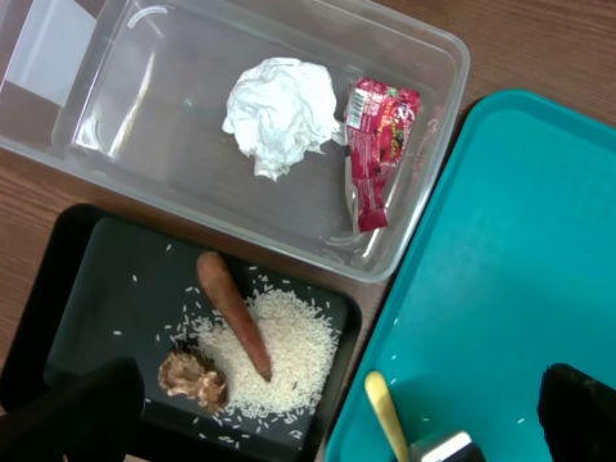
Operator: Roughly how much farther back than the surface at (306, 90) is the surface at (81, 261) in cm? Number only.
Robot: 6
